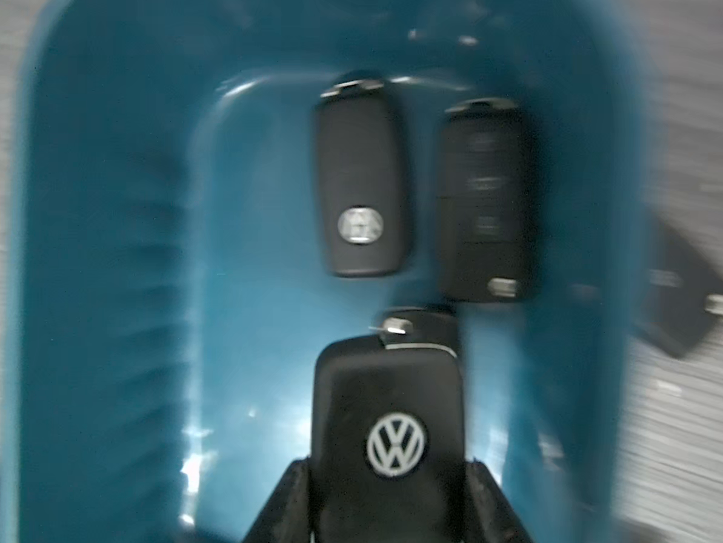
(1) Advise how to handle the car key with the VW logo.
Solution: Grip its sides gently, avoiding the buttons.
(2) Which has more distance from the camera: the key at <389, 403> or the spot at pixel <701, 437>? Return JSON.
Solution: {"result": "spot at pixel <701, 437>"}
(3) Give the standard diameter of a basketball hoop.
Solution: 18 inches (about 46 cm)
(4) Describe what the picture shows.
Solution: A gripper holds a black car key with a VW logo over a blue plastic bin containing two other black key fobs, with another dark fob lying outside the bin.
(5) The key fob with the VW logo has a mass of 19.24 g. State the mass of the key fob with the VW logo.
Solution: 19.24 g
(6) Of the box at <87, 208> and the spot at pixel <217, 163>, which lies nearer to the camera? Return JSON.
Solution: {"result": "box at <87, 208>"}
